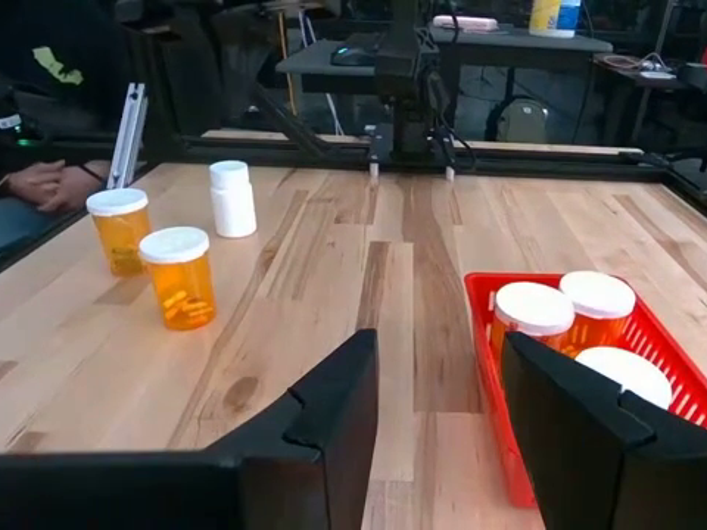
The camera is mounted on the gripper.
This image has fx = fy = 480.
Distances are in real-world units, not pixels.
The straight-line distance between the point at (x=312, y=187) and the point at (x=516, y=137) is 2951 mm.
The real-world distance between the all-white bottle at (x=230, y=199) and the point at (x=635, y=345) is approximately 376 mm.
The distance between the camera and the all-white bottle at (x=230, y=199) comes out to 484 mm.
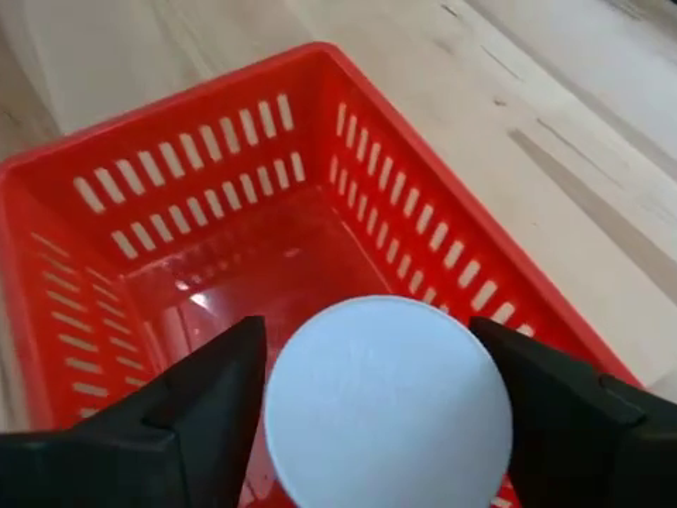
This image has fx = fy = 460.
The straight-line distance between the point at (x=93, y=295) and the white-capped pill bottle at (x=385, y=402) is 104 mm.
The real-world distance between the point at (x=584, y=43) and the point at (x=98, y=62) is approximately 254 mm.
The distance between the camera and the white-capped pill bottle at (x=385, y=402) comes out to 81 mm.
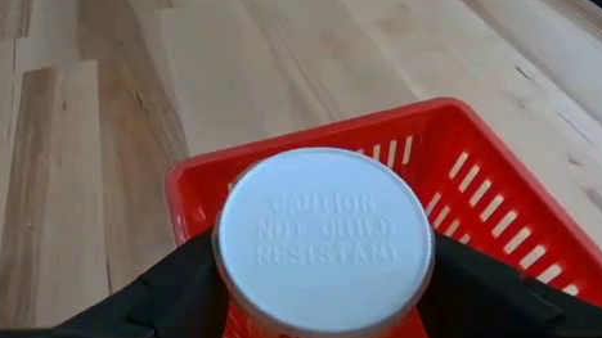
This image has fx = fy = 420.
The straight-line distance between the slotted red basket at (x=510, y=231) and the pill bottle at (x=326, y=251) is 84 mm.
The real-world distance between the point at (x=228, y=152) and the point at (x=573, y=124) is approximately 202 mm.
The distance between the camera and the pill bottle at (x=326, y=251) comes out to 87 mm.
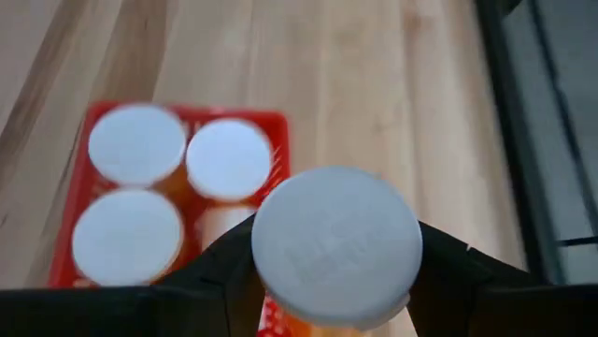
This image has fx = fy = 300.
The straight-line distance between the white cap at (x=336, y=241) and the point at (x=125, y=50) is 255 mm.
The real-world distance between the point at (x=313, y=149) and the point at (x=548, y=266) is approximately 216 mm.
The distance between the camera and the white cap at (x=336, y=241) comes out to 83 mm.
